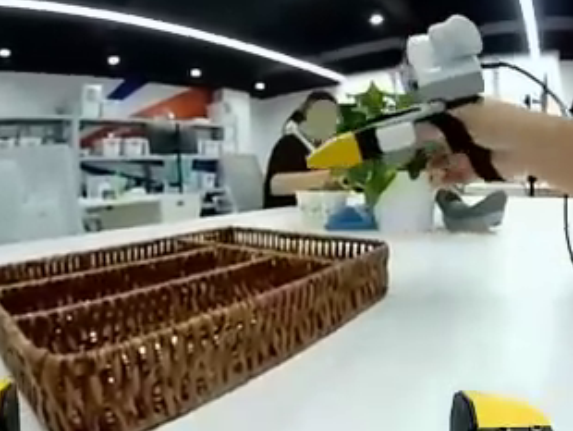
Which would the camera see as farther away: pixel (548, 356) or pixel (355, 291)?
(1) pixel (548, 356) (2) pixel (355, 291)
(2)
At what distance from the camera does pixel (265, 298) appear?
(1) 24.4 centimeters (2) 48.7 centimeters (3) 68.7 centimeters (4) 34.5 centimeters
(1)
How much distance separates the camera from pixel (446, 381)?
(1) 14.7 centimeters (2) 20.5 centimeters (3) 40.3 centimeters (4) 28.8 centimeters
(2)
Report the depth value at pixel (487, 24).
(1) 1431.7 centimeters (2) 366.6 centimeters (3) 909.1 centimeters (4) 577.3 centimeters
(2)
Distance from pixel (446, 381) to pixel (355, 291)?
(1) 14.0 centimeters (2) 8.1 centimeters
(1)
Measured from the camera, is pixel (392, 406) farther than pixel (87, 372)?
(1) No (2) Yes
(2)
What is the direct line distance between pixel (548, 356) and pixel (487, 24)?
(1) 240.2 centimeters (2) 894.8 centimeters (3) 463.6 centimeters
(3)
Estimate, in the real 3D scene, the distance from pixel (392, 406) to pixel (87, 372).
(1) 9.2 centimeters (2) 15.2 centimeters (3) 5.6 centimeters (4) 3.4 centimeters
(2)
